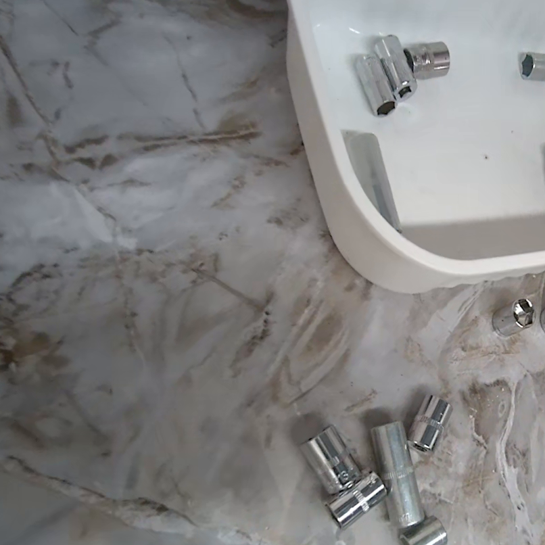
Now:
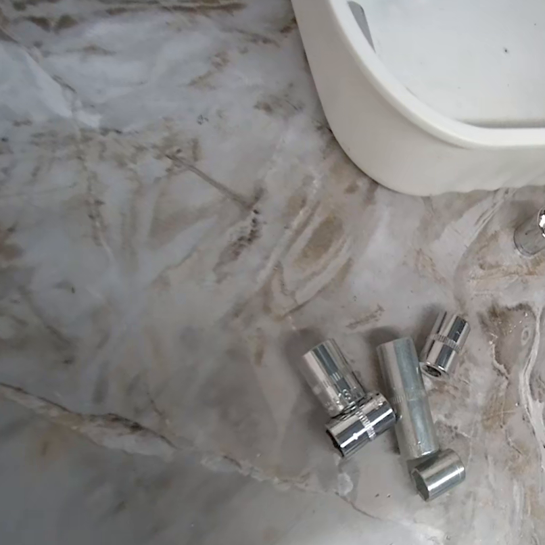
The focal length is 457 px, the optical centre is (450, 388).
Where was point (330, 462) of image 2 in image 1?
[328, 532]
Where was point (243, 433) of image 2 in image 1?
[253, 509]
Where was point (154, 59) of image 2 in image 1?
[182, 186]
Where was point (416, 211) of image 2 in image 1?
[406, 303]
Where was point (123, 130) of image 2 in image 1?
[155, 249]
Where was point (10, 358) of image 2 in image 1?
[57, 454]
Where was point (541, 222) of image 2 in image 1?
[516, 309]
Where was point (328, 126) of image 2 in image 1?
[330, 234]
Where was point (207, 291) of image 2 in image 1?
[224, 386]
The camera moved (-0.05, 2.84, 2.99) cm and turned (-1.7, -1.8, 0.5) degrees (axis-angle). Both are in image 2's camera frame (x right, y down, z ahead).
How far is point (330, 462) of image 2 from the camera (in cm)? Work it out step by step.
Match in image 1: (328, 532)
Lens distortion: small, but non-square pixels can throw off triangulation
Depth by eye ≈ 18.8 cm
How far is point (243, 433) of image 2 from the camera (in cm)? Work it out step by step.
Match in image 1: (253, 509)
Lens distortion: small, but non-square pixels can throw off triangulation
Depth by eye ≈ 17.5 cm
